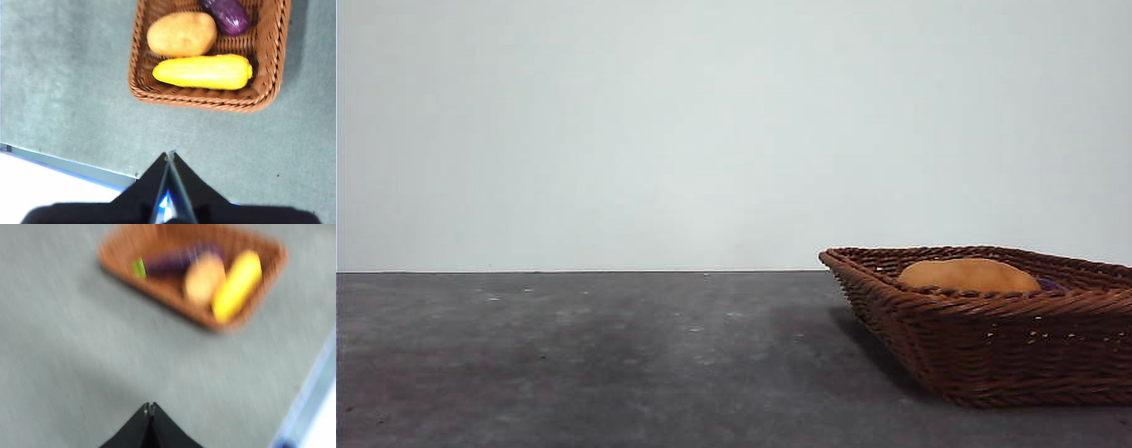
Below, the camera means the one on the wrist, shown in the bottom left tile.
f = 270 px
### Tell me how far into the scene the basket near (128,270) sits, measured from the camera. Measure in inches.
About 18.8 inches from the camera.

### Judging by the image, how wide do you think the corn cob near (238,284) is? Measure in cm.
About 4.9 centimeters, judging by the image.

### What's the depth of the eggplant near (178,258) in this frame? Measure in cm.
49.4 centimeters or so.

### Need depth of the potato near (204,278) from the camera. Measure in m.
The depth is 0.450 meters.

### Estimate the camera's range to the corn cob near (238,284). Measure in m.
The camera is 0.439 meters from the corn cob near (238,284).

